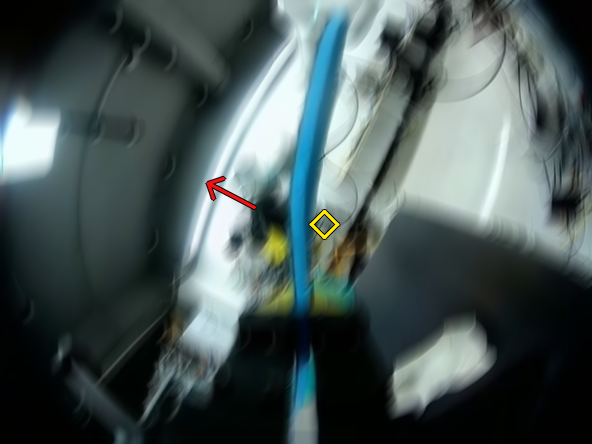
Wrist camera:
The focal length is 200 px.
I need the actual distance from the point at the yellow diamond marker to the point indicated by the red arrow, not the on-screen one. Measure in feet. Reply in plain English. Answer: Looks like 6.6 ft.
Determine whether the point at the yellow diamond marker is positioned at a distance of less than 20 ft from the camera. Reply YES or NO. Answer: YES.
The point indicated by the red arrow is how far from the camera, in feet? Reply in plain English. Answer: Depth: 9.3 ft.
